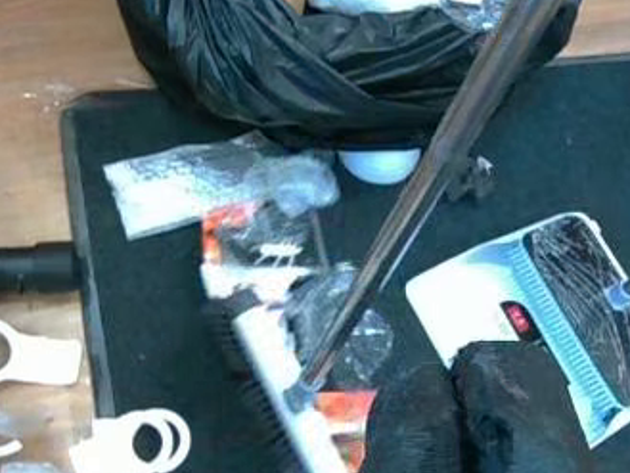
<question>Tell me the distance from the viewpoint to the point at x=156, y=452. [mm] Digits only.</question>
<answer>747</answer>
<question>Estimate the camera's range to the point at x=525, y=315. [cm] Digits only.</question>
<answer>84.7</answer>
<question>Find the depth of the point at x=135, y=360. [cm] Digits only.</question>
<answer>78.1</answer>
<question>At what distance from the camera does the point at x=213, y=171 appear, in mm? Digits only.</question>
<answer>856</answer>
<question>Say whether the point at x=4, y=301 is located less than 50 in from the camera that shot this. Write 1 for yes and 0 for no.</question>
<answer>1</answer>
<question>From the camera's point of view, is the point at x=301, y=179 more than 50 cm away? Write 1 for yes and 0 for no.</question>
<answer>1</answer>
